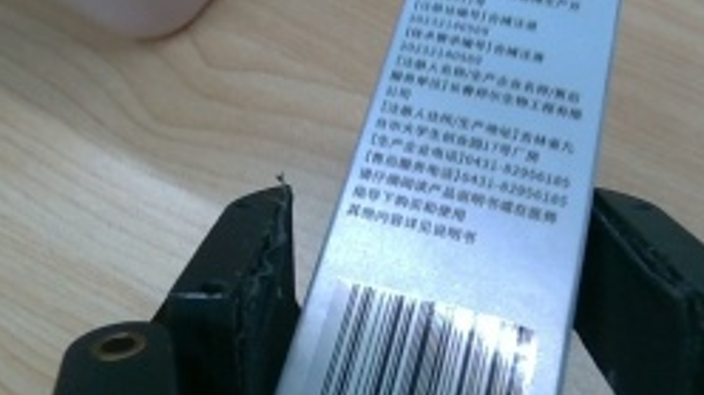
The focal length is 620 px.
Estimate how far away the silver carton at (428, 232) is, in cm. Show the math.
Actual size ≈ 3.4 cm
Edge pixels: (333, 216), (582, 258)
Apparent size = √((582 - 333)² + (258 - 216)²) = 253 px
Depth = focal length · actual size / apparent size = 620 · 3.4 / 253 = 8.3 cm
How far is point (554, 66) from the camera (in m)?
0.092
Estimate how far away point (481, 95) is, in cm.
9.1
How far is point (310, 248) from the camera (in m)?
0.174
